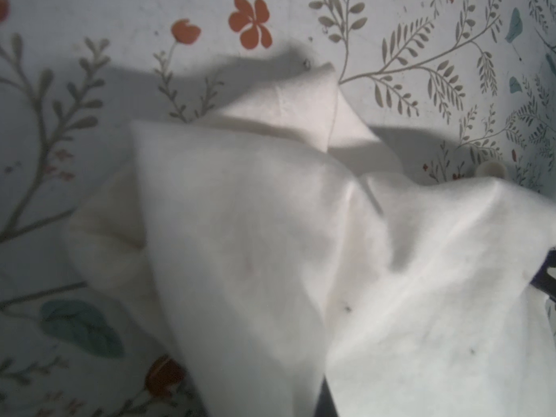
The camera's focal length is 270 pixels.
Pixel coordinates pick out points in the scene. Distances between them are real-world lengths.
The direct distance between point x=14, y=373 and point x=395, y=109 works out to 16.1 cm.
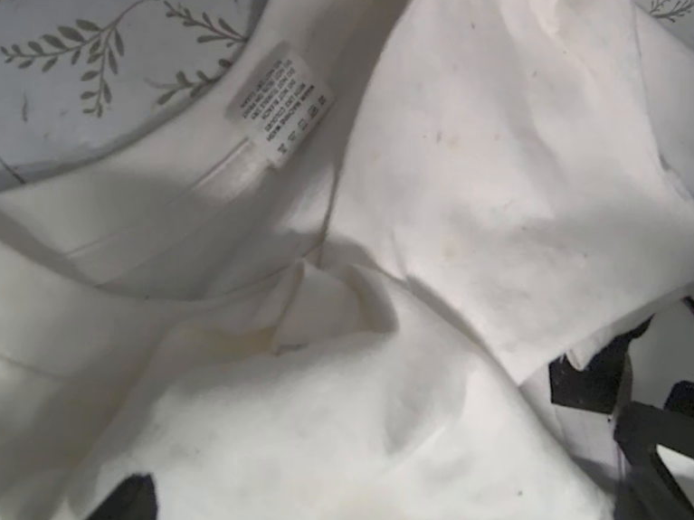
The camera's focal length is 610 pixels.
The direct distance between point x=20, y=227 and point x=525, y=450 works out to 16.9 cm.
